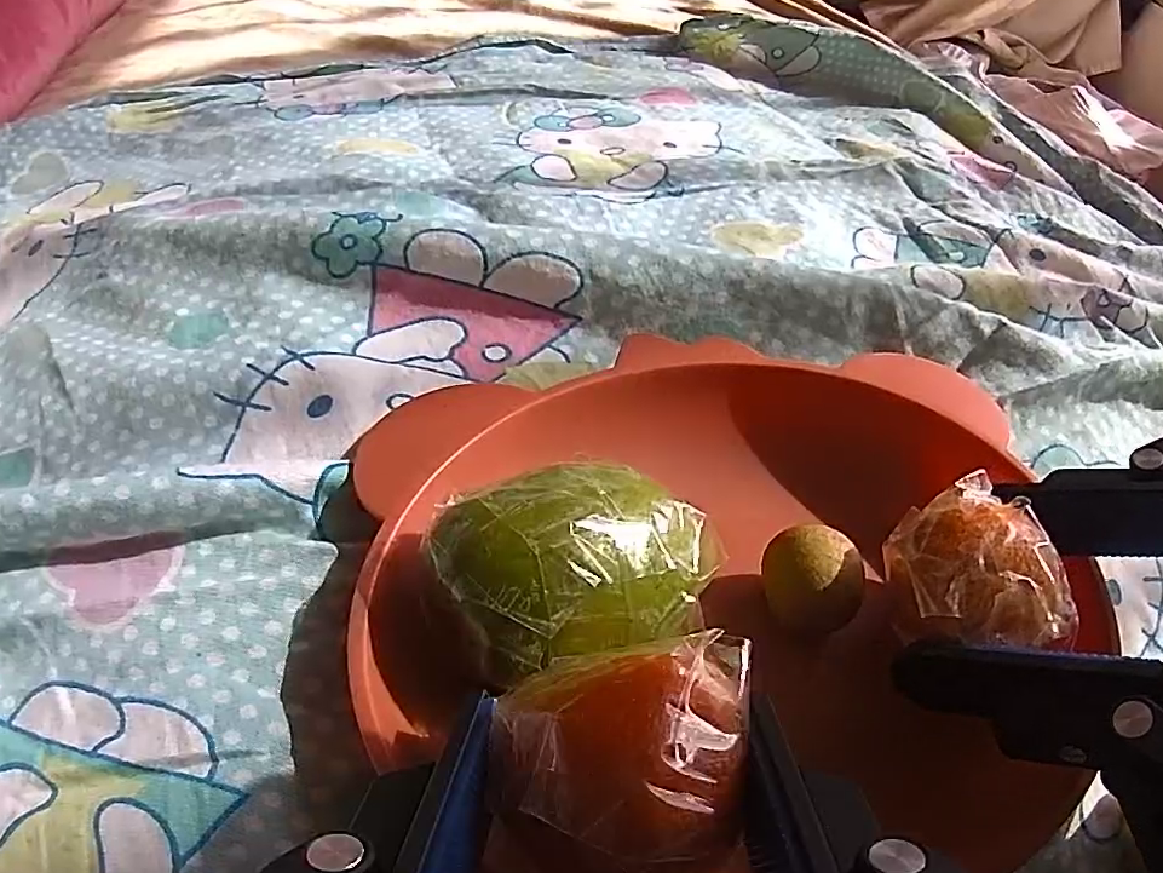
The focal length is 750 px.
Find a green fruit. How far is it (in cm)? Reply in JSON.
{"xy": [568, 558], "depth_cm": 12.4}
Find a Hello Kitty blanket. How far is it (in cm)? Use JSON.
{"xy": [4, 536], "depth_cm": 12.9}
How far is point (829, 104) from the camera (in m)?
0.368
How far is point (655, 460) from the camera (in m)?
0.175
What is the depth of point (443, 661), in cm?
13.3
